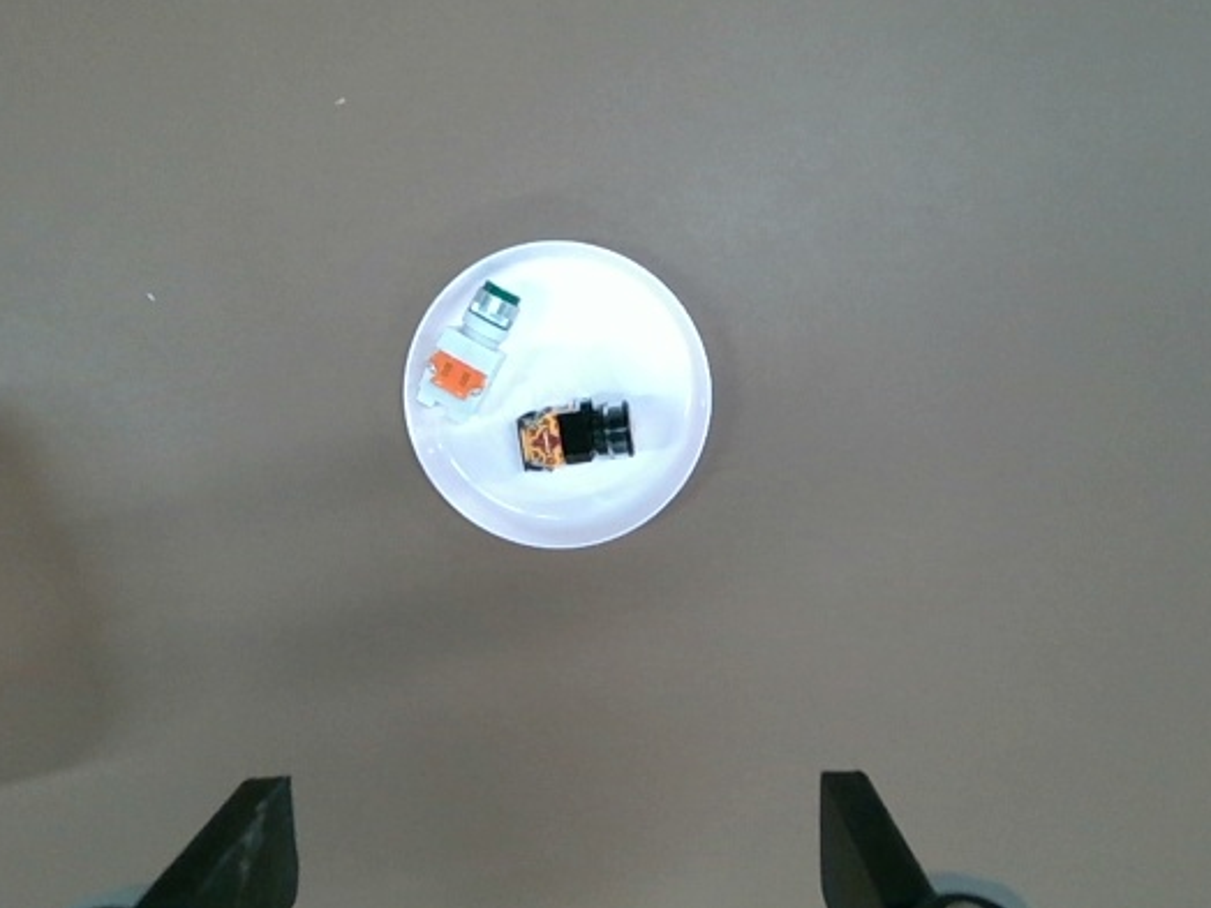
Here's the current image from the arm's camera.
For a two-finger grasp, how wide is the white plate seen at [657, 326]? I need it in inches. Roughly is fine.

about 7 in

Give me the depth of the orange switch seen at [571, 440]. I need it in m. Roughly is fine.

about 0.53 m

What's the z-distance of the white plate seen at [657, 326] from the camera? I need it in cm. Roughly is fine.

about 54 cm

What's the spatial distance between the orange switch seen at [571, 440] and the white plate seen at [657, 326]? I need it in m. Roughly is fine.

about 0.09 m

